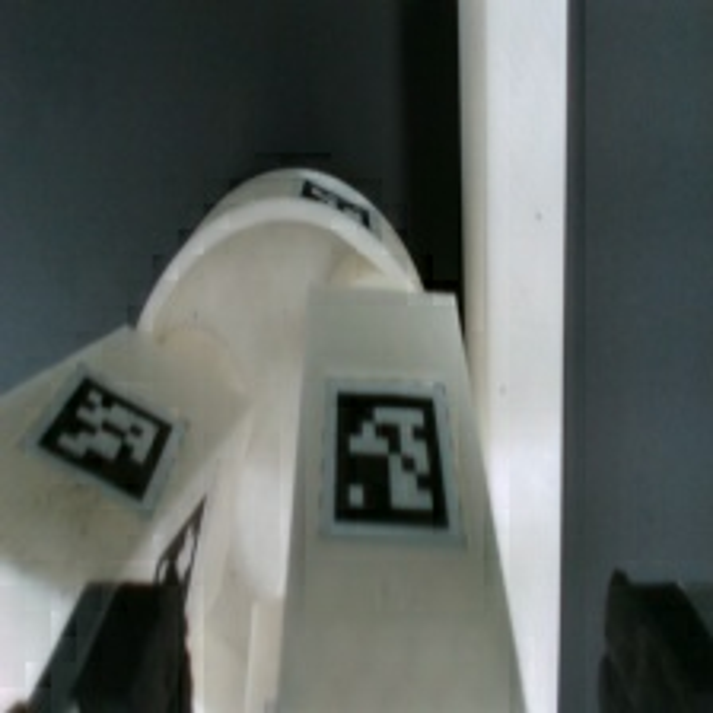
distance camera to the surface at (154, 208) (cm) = 15.8
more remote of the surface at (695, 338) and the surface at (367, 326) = surface at (695, 338)
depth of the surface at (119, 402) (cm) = 11.4
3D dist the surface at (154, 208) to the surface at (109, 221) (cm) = 1.4
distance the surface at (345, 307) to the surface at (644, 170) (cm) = 10.9
